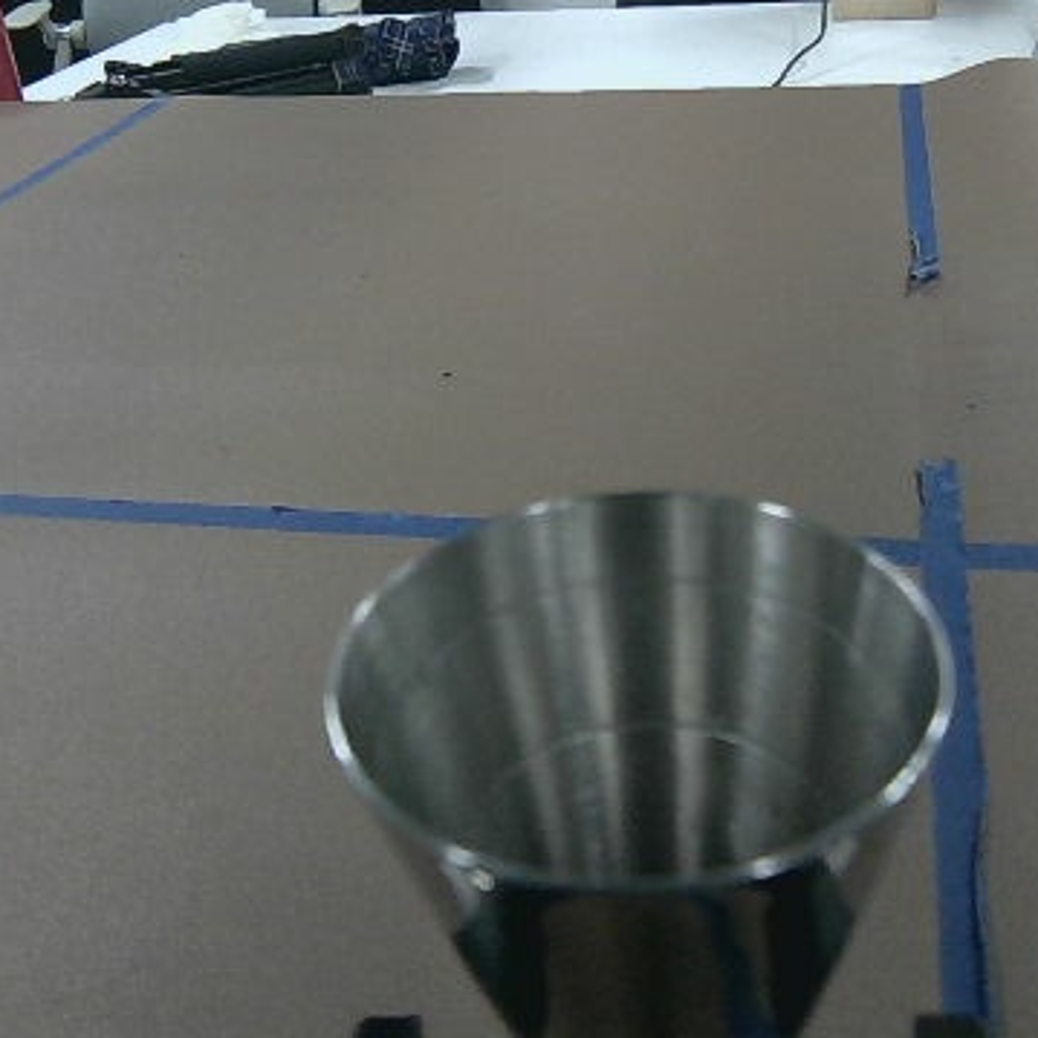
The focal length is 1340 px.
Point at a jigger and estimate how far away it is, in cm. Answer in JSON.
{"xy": [640, 721], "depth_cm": 13.4}
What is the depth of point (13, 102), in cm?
77.0
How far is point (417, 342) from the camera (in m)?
0.44
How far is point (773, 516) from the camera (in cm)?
12.3
